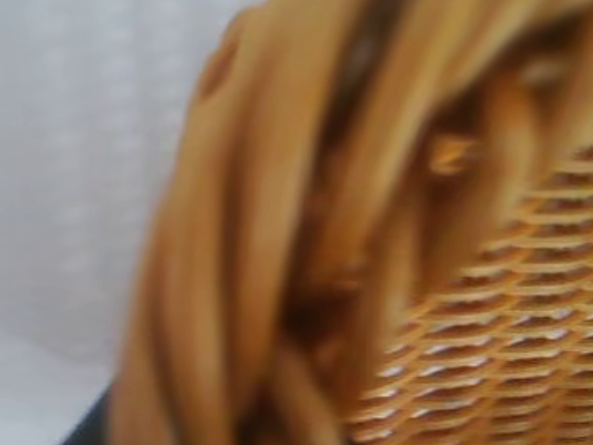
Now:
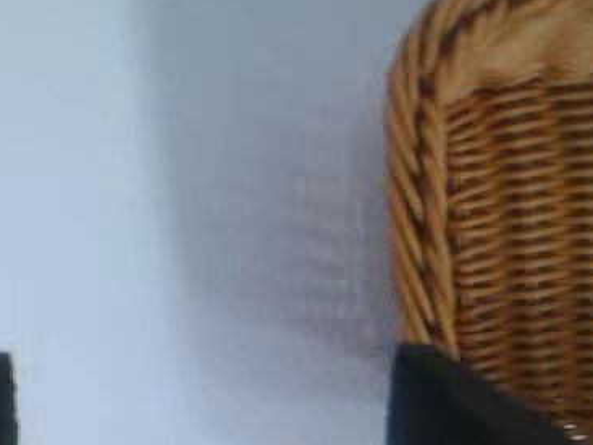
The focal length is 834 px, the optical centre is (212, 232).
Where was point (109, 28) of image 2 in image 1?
out of view
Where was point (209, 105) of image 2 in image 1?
out of view
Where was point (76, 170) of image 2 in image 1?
out of view
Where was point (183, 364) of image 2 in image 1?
out of view
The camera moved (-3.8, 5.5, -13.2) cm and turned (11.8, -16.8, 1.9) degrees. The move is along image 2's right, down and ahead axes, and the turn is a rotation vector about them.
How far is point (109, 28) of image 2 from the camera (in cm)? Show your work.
Same point in image 1: out of view, so can't triangulate
Depth ≈ 25.2 cm
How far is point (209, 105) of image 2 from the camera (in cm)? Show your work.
Same point in image 1: out of view, so can't triangulate
Depth ≈ 25.7 cm
